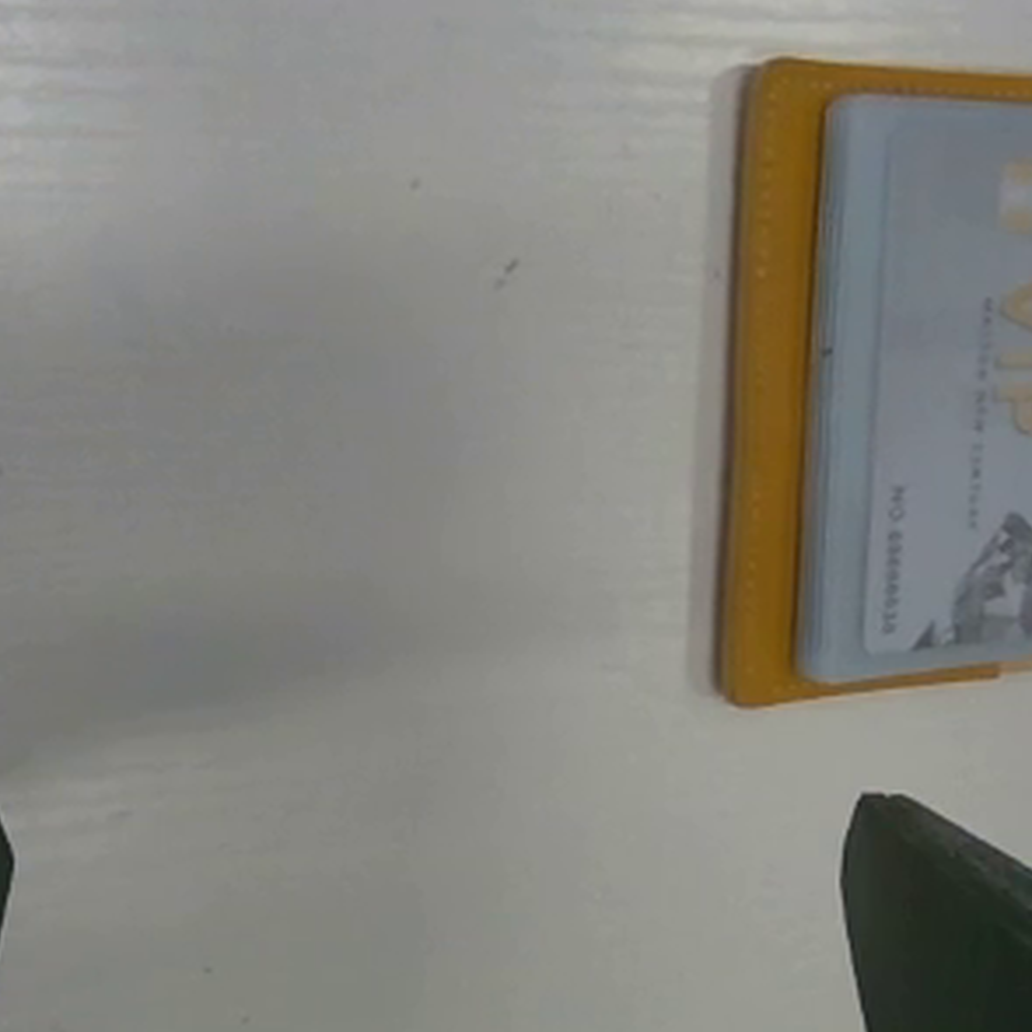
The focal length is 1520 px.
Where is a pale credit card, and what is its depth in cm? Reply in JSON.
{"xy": [1016, 176], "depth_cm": 24.5}
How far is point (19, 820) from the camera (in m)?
0.21
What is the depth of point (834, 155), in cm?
23.3
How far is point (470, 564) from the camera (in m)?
0.23
